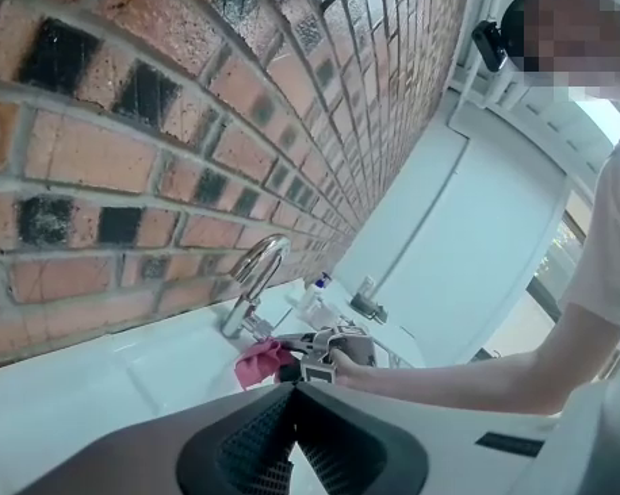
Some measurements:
[request] Along the viewing direction, how far away is the surface at column 153, row 300?
[reply] 248 mm.
[request] What's the depth to the surface at column 330, row 268?
[reply] 1509 mm.
[request] Does the surface at column 478, row 198 or the surface at column 141, row 257 sit farther from the camera?
[reply] The surface at column 478, row 198.
[request] How far is the surface at column 429, row 246 from where the picture was taken?
[reply] 1484 mm.
[request] Find the depth of the surface at column 322, row 229.
[reply] 768 mm.
[request] What's the depth to the surface at column 417, row 360?
[reply] 1114 mm.
